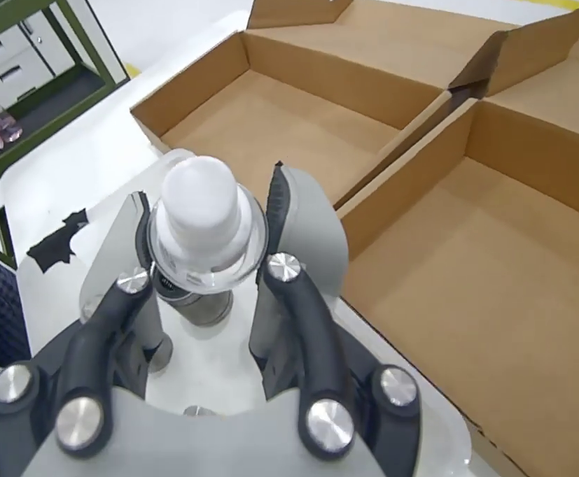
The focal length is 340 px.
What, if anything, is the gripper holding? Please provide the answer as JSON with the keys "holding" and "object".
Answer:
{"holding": true, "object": "white object with a rounded top and a clear rim"}
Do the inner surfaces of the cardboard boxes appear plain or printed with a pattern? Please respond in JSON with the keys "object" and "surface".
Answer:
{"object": "cardboard boxes", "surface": "plain"}
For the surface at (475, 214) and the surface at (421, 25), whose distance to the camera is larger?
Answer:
surface at (421, 25)
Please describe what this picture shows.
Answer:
A two-fingered gripper holds a white object with a clear rim above a white surface, beside open brown cardboard boxes.
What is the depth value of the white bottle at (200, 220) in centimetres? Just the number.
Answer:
8.2
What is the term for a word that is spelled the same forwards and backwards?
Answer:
Such a word is called a palindrome.
